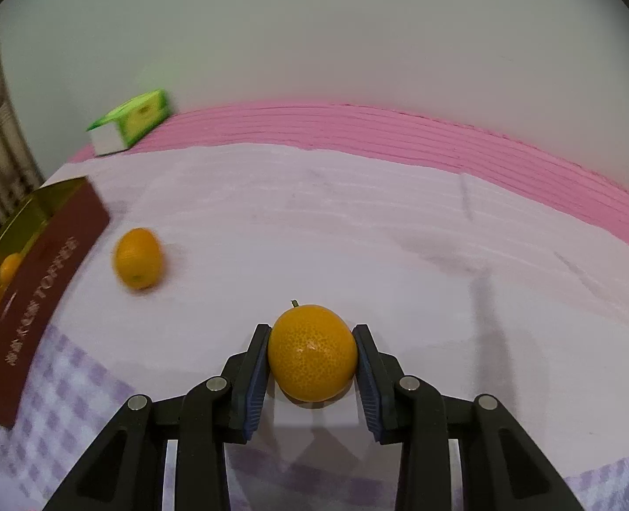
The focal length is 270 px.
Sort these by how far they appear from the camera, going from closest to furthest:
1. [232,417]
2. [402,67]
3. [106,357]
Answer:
[232,417]
[106,357]
[402,67]

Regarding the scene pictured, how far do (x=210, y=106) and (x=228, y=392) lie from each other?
0.45m

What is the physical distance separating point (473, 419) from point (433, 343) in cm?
6.3

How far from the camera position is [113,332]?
5.05 inches

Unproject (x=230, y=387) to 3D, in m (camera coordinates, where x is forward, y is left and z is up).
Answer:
(0.074, 0.026, -0.041)

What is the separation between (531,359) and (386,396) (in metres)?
0.10

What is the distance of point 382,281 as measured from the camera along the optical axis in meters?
0.15

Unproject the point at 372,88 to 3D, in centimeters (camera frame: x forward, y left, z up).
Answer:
(31.2, -8.0, 22.7)

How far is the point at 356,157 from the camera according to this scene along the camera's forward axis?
0.24m

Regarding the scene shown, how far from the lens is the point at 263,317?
136mm

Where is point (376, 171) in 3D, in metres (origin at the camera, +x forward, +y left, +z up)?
(0.223, -0.054, 0.073)

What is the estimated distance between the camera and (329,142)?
0.860 feet

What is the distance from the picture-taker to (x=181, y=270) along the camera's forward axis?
6.28 inches

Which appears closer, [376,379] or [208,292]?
[376,379]

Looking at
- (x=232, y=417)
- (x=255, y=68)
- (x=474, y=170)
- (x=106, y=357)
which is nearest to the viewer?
(x=232, y=417)

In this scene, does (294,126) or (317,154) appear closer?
(317,154)

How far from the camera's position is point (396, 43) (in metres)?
0.25

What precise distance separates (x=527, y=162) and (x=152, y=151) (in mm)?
491

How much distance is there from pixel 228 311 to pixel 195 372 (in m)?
0.04

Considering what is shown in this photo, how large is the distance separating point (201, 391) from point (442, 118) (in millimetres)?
396

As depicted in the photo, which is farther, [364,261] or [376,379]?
[364,261]

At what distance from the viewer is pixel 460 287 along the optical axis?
0.460ft

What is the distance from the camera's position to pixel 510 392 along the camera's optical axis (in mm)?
96
